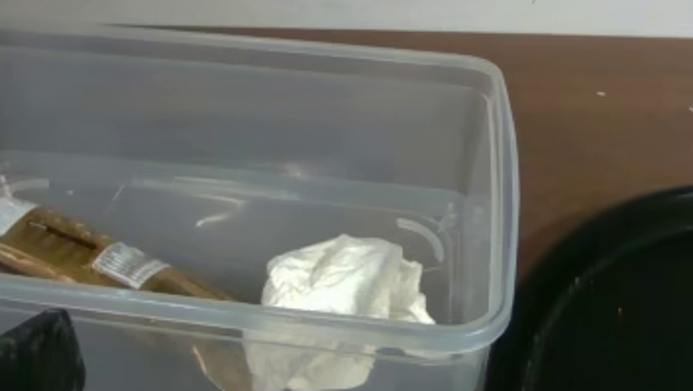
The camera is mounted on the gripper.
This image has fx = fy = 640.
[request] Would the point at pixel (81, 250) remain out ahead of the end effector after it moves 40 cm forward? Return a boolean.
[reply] False
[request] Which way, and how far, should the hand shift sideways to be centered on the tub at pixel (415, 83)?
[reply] 1.0 cm to the right
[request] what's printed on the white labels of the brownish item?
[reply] small dark print
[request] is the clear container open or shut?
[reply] open, no lid on
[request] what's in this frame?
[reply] A clear plastic container holding a crumpled white wad and a brownish wrapped item with white labels, on a brown surface next to a round black object.
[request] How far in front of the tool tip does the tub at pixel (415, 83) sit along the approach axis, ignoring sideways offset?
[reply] About 23.7 cm
